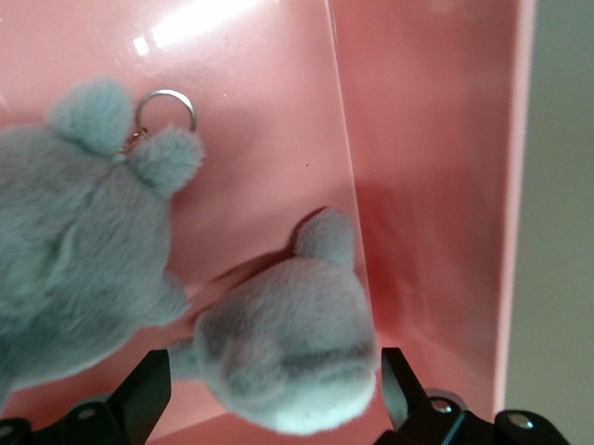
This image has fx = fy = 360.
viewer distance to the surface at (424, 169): 12.9 centimeters
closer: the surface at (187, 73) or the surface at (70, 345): the surface at (70, 345)
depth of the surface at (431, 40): 10.5 centimeters
